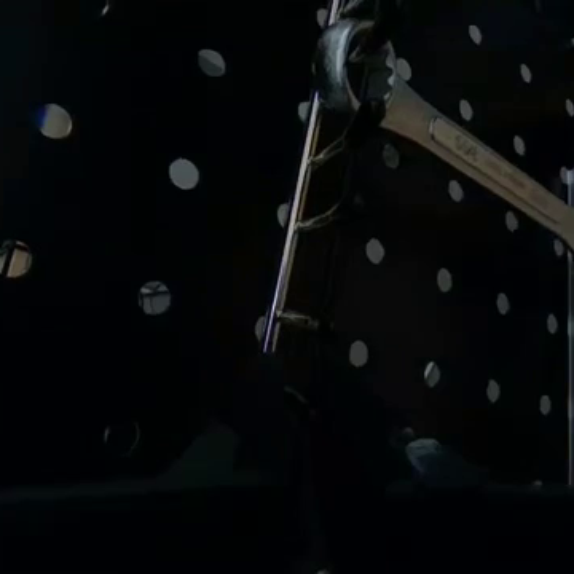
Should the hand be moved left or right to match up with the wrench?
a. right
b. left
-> a
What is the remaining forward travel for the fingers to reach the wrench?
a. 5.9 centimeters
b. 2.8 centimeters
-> a
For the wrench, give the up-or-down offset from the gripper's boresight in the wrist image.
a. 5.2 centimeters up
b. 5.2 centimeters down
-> a
